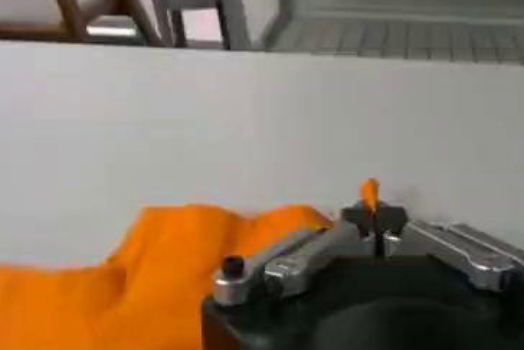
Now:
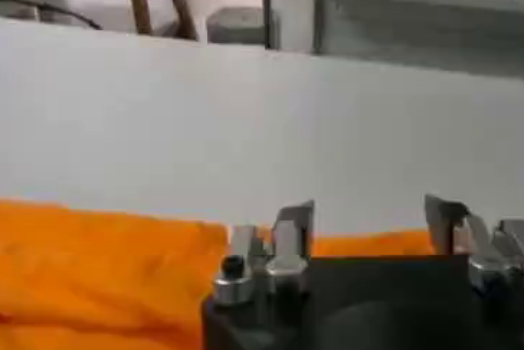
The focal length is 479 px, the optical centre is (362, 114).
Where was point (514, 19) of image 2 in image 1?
out of view
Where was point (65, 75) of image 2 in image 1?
out of view
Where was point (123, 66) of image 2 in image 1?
out of view
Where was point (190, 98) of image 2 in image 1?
[35, 176]
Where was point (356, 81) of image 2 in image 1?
[342, 100]
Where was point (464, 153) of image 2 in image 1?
out of view
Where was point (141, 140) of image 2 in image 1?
out of view
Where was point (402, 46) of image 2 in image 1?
out of view
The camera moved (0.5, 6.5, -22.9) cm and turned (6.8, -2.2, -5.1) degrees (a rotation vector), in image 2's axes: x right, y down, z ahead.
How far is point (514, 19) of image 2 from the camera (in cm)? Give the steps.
Match in image 1: out of view, so can't triangulate
Estimated depth ≈ 152.5 cm
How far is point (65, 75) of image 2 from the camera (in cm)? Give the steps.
Match in image 1: out of view, so can't triangulate
Estimated depth ≈ 52.4 cm
